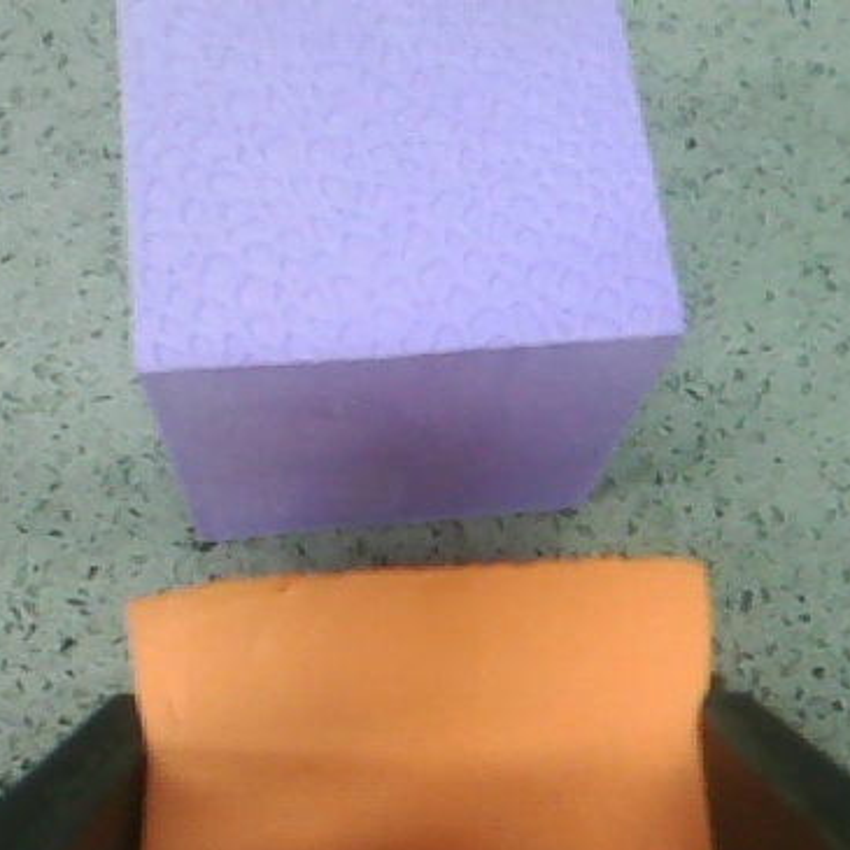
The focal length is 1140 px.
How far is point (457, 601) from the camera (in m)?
0.111
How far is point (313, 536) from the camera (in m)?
0.177
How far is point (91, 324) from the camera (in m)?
0.187
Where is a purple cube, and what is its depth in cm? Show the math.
Position in the image: (404, 278)
Edges: (134, 271), (666, 247)
Size in the image = √((666 − 134)² + (271 − 247)²) = 533 px
Actual size ≈ 5.9 cm
Depth = focal length × actual size / size in the image = 1140 × 5.9 / 533 = 12.6 cm
